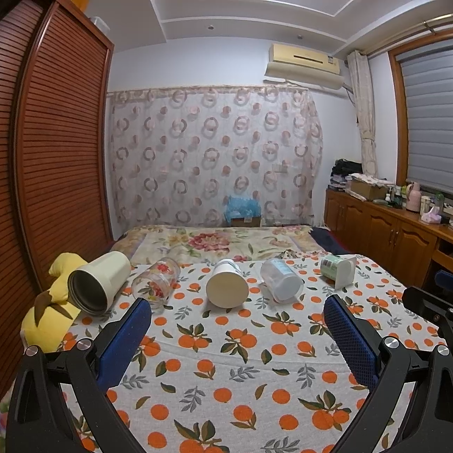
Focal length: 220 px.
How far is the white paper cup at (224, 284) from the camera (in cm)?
36.9
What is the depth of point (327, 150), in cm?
216.5
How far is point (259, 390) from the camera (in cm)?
20.6
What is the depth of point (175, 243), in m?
1.31
